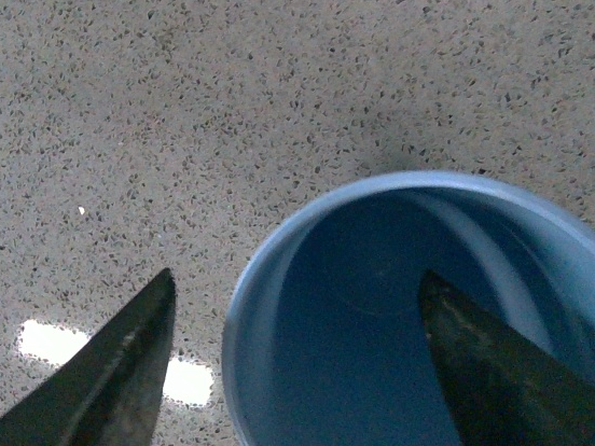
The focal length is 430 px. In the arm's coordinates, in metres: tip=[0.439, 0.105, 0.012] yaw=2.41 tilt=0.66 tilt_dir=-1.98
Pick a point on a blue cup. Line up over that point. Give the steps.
Blue cup: pixel (393, 233)
Going straight down, the gripper lands at: (288, 284)
Error right in the picture ≈ 0.032 m
Error up in the picture ≈ 0.014 m
Picture right, in the arm's axes = (cos(yaw), sin(yaw)) = (cos(2.41), sin(2.41)) = (-0.744, 0.668)
Picture up, in the arm's axes = (-sin(yaw), cos(yaw)) = (-0.668, -0.744)
Move = error right · picture right + error up · picture up = 0.032 · (-0.744, 0.668) + 0.014 · (-0.668, -0.744) = (-0.033, 0.011) m
Goal = tip + move = (0.439, 0.105) + (-0.033, 0.011) = (0.406, 0.116) m
Distance to move = √((-0.033)² + 0.011²) = 0.035 m
Lined up to begin with (within 0.02 m)? 0.035 ≥ 0.02, so no
